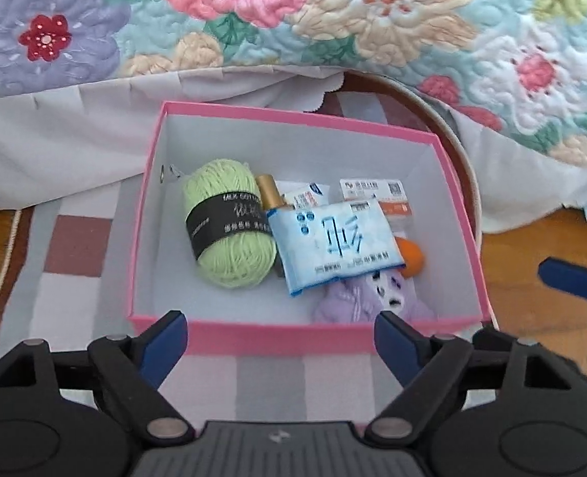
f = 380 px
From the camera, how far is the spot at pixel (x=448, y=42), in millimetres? ~285 mm
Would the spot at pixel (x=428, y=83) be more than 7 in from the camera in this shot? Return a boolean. true
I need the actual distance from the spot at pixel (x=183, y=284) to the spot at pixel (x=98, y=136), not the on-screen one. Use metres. ~0.172 m
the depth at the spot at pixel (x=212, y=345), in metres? ~0.287 m
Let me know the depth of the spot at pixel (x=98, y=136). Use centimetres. ~33.9 cm
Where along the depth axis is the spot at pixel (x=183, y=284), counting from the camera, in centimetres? ~35.0 cm
